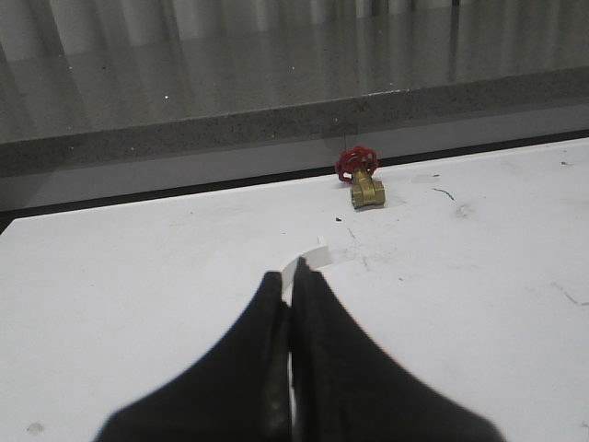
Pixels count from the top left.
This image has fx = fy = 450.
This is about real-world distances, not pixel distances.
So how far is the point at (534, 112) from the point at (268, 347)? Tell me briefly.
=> Just about 595 millimeters.
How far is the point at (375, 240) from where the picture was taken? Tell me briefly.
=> Roughly 436 millimeters from the viewpoint.
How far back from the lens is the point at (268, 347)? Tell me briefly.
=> About 82 millimeters from the camera.
